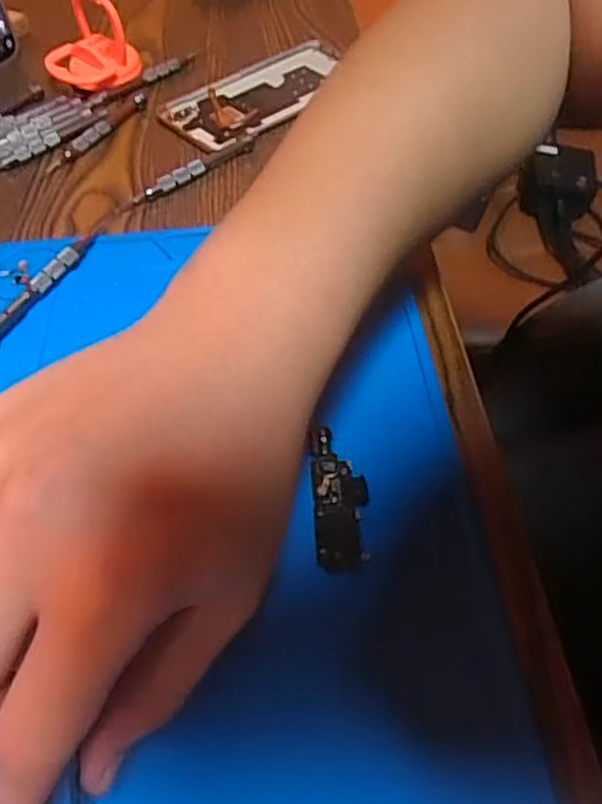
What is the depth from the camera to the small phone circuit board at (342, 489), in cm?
29.5
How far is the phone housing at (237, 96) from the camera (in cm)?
52.9
